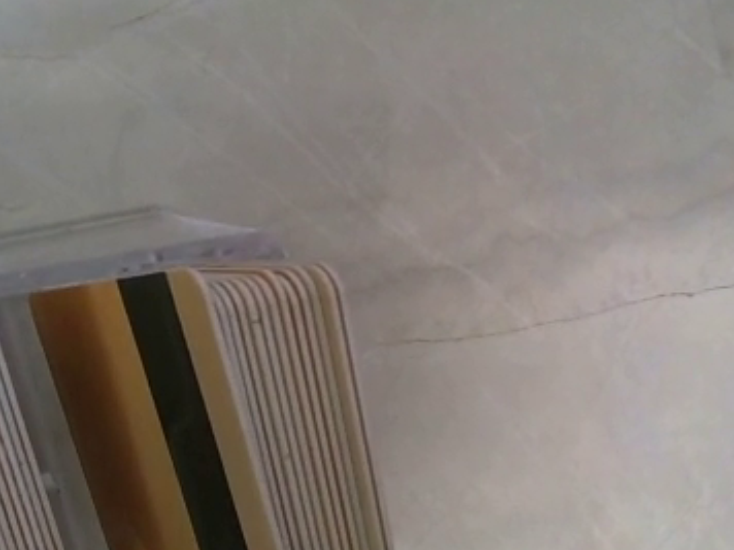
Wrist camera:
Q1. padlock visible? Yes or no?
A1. no

